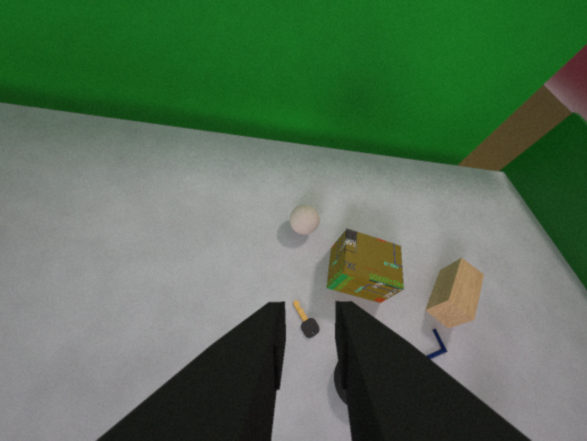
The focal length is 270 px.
**Question:** Estimate how far from the lens the block @ (x=456, y=294) is. Tell me briefly.
**Answer:** The block @ (x=456, y=294) sits about 35.4 centimetres away.

**Question:** What's the z-distance of the box @ (x=365, y=266) from the camera? Tell me briefly.
**Answer:** It's 32.7 centimetres away.

**Question:** Could you estimate how far the spot at pixel (x=64, y=178) is from the camera? Tell me briefly.
**Answer:** I'd estimate 35.0 centimetres.

**Question:** Does the camera see the ball @ (x=304, y=219) from a shorter distance than the spot at pixel (x=227, y=33)?
**Answer:** Yes.

**Question:** 70 centimetres: is the hex key @ (x=441, y=344) farther than that from the camera?
**Answer:** No.

**Question:** Which of the spot at pixel (x=529, y=221) and the spot at pixel (x=444, y=334) is at the front, depth-wise? Tell me briefly.
**Answer:** That would be the spot at pixel (x=444, y=334).

**Question:** Looking at this photo, would you say the spot at pixel (x=138, y=319) is nearer to the camera than the spot at pixel (x=459, y=360)?
**Answer:** Yes.

**Question:** Check whether the distance from the camera to the spot at pixel (x=526, y=308) exceeds 20 centimetres.
**Answer:** Yes.

